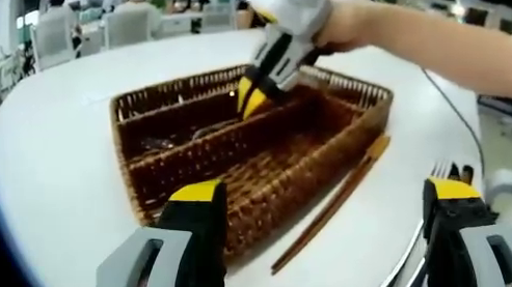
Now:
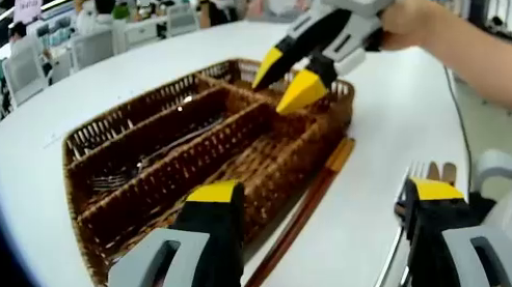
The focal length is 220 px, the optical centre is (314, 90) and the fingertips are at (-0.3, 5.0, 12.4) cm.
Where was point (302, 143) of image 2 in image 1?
[343, 135]
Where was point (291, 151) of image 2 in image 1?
[331, 142]
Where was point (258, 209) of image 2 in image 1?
[296, 190]
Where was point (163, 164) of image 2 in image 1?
[215, 136]
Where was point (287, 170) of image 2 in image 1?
[327, 157]
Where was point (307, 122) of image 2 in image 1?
[354, 115]
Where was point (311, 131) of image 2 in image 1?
[354, 124]
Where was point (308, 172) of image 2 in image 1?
[349, 159]
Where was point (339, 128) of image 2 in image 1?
[376, 126]
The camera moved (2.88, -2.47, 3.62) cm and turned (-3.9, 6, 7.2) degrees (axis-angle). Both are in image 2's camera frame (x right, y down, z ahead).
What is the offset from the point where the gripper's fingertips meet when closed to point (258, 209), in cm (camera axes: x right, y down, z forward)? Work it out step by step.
In image 1: (296, 190)
Lens distortion: too large to triangulate
Depth ≈ 14.0 cm
Right of the camera ≈ -4.1 cm
Down from the camera ≈ 8.7 cm
From the fingertips = (right, down, depth) - fingertips = (-4.1, 8.7, 14.0) - (-0.3, 5.0, 12.4) = (-3.8, 3.7, 1.6) cm
Would closing now pinch that exact spot? no
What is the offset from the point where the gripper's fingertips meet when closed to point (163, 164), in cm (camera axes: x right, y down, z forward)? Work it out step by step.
In image 1: (215, 136)
Lens distortion: too large to triangulate
Depth ≈ 14.8 cm
Right of the camera ≈ -13.0 cm
Down from the camera ≈ 6.3 cm
From the fingertips = (right, down, depth) - fingertips = (-13.0, 6.3, 14.8) - (-0.3, 5.0, 12.4) = (-12.7, 1.3, 2.4) cm
Would closing now pinch that exact spot? no
